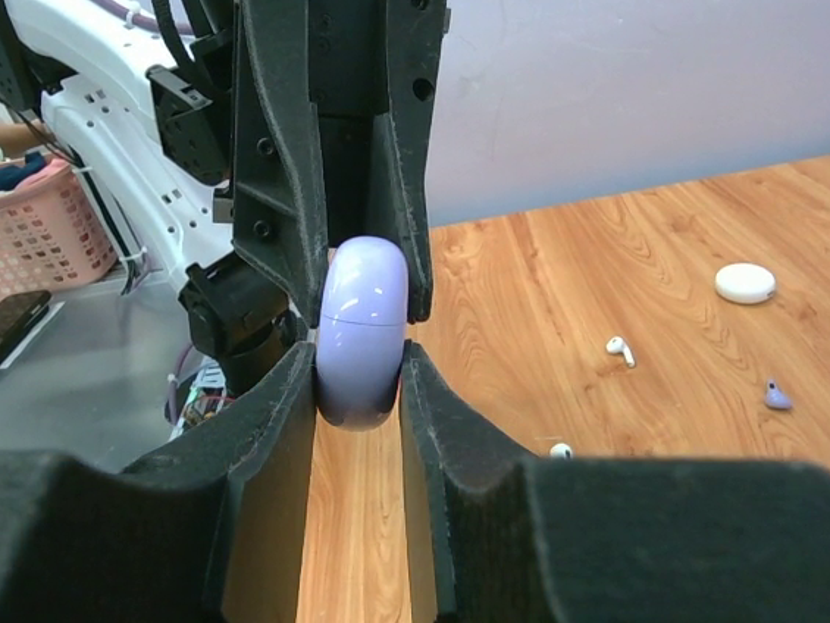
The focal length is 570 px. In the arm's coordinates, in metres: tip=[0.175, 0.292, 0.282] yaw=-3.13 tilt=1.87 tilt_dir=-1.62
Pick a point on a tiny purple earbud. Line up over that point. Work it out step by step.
Tiny purple earbud: pixel (777, 401)
Spot straight below the gripper: (358, 356)
Gap right in the picture ≈ 0.261 m
Gap up in the picture ≈ 0.196 m (measured in the arm's xy plane; from this camera angle, the point appears below the landing spot)
Picture right, in the arm's axes = (cos(yaw), sin(yaw)) = (cos(-3.13), sin(-3.13)) = (-1.000, -0.012)
Picture up, in the arm's axes = (-sin(yaw), cos(yaw)) = (0.012, -1.000)
Move = gap right × picture right + gap up × picture up = 0.261 × (-1.000, -0.012) + 0.196 × (0.012, -1.000) = (-0.259, -0.199) m
Target = tip + move = (0.175, 0.292) + (-0.259, -0.199) = (-0.084, 0.093) m
Distance to move = √((-0.259)² + (-0.199)²) = 0.327 m
Lined up before moving (within 0.02 m)? 0.327 ≥ 0.02, so no
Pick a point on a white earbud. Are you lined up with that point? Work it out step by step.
White earbud: pixel (617, 344)
Spot straight below the gripper: (358, 356)
Gap right in the picture ≈ 0.173 m
Gap up in the picture ≈ 0.285 m
Picture right, in the arm's axes = (cos(yaw), sin(yaw)) = (cos(-3.13), sin(-3.13)) = (-1.000, -0.012)
Picture up, in the arm's axes = (-sin(yaw), cos(yaw)) = (0.012, -1.000)
Move = gap right × picture right + gap up × picture up = 0.173 × (-1.000, -0.012) + 0.285 × (0.012, -1.000) = (-0.170, -0.287) m
Target = tip + move = (0.175, 0.292) + (-0.170, -0.287) = (0.005, 0.005) m
Distance to move = √((-0.170)² + (-0.287)²) = 0.334 m
Lined up (within 0.02 m)? 0.334 ≥ 0.02, so no
